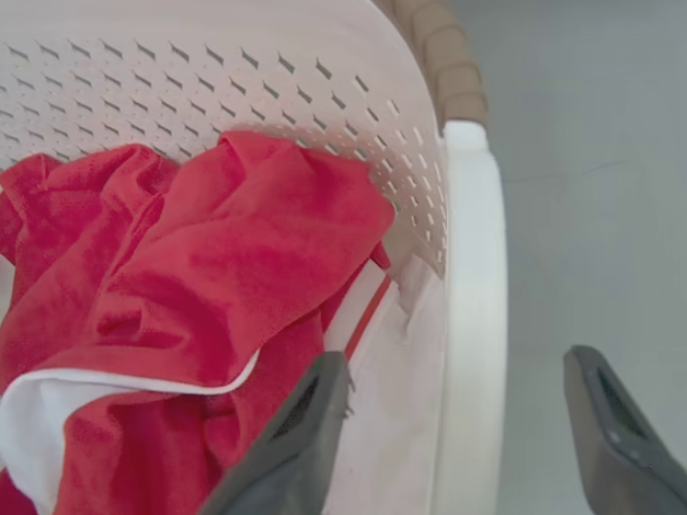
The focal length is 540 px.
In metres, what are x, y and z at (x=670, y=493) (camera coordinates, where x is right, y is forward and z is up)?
(0.044, 0.066, -0.033)

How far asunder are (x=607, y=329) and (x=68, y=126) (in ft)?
0.777

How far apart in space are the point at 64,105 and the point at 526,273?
197 millimetres

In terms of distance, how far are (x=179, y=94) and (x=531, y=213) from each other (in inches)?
6.01

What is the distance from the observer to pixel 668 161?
227 millimetres

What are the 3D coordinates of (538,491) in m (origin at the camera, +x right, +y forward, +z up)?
(0.084, 0.220, -0.103)

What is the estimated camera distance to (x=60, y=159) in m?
0.247

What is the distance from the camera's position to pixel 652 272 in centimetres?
22.1

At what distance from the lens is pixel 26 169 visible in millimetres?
248

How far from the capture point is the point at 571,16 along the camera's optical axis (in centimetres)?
25.0

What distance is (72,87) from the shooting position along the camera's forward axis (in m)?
0.210

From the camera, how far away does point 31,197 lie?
249mm

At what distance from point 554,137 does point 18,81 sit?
0.218m

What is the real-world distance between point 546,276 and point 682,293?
6.1cm

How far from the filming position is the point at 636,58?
0.780 ft

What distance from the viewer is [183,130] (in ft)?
0.699

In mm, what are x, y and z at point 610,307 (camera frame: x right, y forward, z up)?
(119, 223, -23)

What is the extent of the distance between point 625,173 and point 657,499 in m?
0.201
